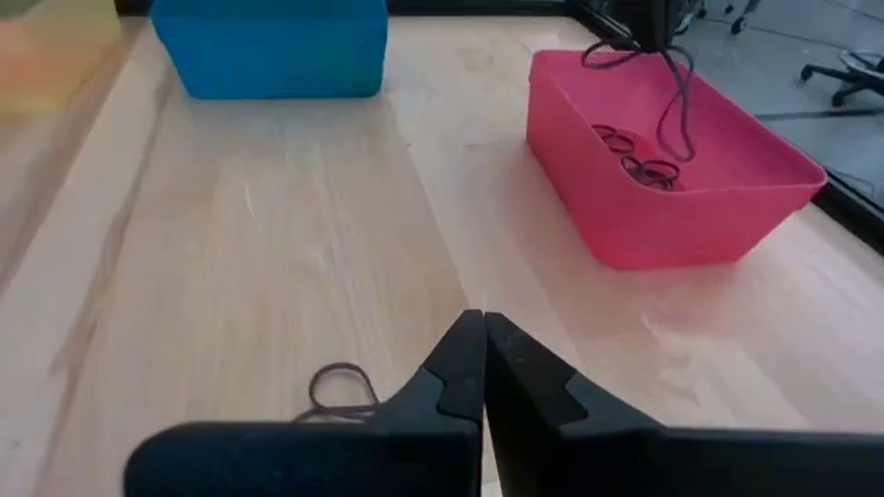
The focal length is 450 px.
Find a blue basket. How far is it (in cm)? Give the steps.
Pixel: (256, 49)
Endpoints: (167, 49), (384, 49)
Size in pixels = 384 - 167 = 217 px
Physical size ≈ 17.0 cm
Distance from the camera = focal length · physical size / size in pixels = 450 · 17.0 / 217 = 35.3 cm
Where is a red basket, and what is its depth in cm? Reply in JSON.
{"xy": [630, 225], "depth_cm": 25.4}
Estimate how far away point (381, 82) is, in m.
0.437
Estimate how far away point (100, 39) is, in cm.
40.9
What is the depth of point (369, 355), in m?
0.223
